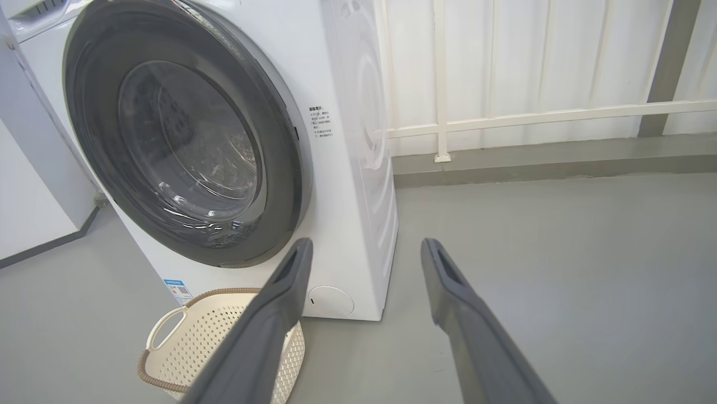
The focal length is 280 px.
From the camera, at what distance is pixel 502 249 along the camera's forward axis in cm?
75.3

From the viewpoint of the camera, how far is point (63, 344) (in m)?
0.732

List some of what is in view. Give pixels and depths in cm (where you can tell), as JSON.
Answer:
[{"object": "pale cabinet", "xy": [28, 184]}, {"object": "white railing", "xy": [535, 118], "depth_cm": 106.1}]

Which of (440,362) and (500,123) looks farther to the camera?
(500,123)

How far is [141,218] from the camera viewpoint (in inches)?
21.45

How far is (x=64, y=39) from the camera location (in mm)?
413

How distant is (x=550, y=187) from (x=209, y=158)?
1.094 meters

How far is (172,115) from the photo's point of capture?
481mm

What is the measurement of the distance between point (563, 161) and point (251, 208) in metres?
1.115

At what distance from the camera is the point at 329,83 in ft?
1.225

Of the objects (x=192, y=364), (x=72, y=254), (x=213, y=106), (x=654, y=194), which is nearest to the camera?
(x=213, y=106)

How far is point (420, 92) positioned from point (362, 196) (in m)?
0.806

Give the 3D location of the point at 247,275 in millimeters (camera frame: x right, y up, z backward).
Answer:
(-244, -171, -608)

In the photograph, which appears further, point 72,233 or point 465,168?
point 72,233

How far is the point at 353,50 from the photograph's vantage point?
44.9 cm

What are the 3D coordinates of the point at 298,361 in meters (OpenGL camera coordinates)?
(-0.111, -0.310, -0.519)

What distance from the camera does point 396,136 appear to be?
117.3 cm

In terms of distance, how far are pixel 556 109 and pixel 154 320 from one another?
1.552 metres
